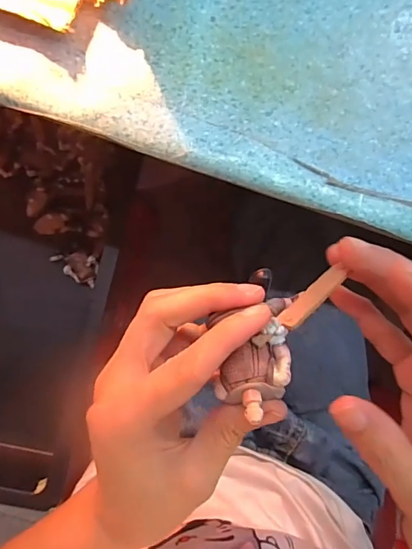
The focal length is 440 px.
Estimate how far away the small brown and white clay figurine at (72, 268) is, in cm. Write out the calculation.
Endpoints: (49, 258), (96, 277)
Physical size: about 6.1 cm
Apparent size = sqrt((96 - 49)^2 + (277 - 258)^2) = 51 px
Distance from the camera = focal length * physical size / apparent size = 440 * 6.1 / 51 = 52.6 cm
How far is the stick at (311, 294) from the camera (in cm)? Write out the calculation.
Endpoints: (283, 326), (342, 267)
Physical size: about 3.5 cm
Apparent size = sqrt((342 - 283)^2 + (326 - 267)^2) = 83 px
Distance from the camera = focal length * physical size / apparent size = 440 * 3.5 / 83 = 18.6 cm
